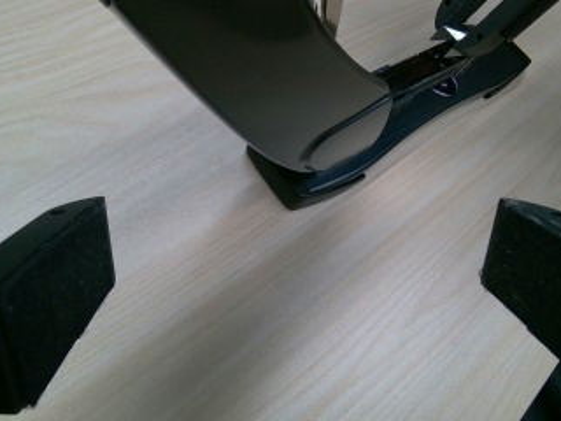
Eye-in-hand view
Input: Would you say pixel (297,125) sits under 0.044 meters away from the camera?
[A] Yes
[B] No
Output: B
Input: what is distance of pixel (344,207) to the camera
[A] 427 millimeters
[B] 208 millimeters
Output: B
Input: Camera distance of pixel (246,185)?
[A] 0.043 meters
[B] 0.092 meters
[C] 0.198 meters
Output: C
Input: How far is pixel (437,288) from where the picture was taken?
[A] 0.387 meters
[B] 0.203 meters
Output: B
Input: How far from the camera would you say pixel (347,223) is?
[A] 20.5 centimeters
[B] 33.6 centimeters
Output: A
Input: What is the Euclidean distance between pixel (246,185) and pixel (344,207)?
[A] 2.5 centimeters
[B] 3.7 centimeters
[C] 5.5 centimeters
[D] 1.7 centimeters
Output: C
